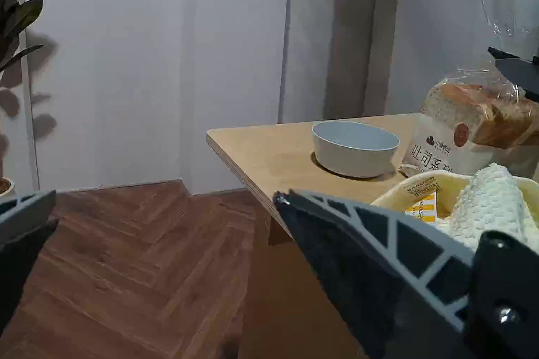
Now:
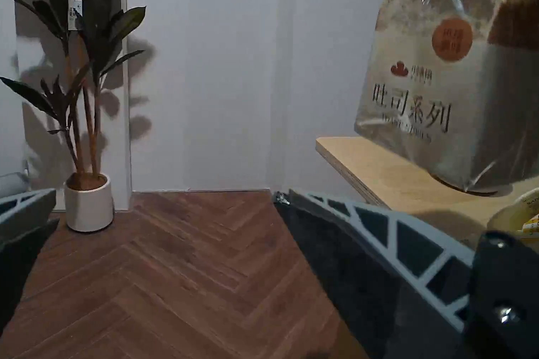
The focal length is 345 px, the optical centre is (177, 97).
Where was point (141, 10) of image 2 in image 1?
[38, 3]
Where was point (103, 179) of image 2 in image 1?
[6, 184]
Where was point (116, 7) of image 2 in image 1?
[10, 0]
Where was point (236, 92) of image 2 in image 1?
[143, 85]
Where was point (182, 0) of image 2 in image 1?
out of view
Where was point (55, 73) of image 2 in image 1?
out of view
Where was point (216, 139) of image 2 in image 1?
[126, 133]
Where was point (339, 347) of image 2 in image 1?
[246, 334]
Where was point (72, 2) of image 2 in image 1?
out of view
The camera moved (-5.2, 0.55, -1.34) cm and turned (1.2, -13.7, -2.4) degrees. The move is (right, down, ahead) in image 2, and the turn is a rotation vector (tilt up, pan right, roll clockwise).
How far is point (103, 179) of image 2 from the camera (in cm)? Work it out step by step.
Match in image 1: (6, 184)
Lens distortion: too large to triangulate
Estimated depth ≈ 163.8 cm
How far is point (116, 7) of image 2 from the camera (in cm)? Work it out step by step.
Match in image 1: (10, 0)
Lens distortion: too large to triangulate
Estimated depth ≈ 154.6 cm
